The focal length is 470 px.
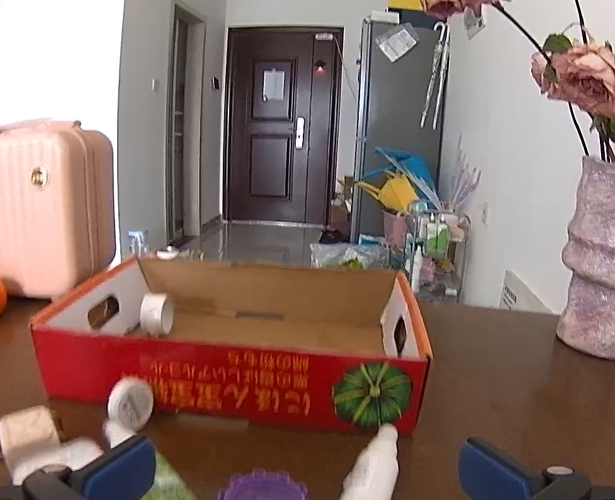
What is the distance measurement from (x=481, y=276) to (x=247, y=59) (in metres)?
3.778

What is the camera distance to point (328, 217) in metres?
4.868

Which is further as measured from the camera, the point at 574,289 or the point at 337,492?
the point at 574,289

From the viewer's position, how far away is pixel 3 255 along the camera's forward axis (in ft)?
1.856

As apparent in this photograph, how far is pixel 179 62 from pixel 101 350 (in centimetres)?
397.4

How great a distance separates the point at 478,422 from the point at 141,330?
1.224ft

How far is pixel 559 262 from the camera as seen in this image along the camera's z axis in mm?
1114

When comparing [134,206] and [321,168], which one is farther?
[321,168]

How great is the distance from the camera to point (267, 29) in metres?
4.539

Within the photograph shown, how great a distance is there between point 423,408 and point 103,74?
289.9 centimetres

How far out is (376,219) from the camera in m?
3.104

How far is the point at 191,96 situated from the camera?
13.277 feet

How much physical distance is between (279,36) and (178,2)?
4.753 feet

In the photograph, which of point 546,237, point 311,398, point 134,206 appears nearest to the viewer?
point 311,398

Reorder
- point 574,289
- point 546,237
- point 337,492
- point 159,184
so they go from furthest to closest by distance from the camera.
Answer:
point 159,184 → point 546,237 → point 574,289 → point 337,492

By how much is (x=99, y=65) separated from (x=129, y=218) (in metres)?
1.057

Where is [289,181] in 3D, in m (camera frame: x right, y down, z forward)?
(-0.190, -0.721, 4.907)

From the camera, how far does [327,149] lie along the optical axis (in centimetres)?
479.2

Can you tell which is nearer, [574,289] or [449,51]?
[574,289]

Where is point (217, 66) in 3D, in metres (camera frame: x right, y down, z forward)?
(-0.893, -1.888, 4.458)

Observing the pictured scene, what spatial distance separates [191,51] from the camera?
3.980m

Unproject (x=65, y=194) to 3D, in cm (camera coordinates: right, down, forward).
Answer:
(-30.9, -8.2, 54.7)

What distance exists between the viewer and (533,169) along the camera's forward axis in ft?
4.421
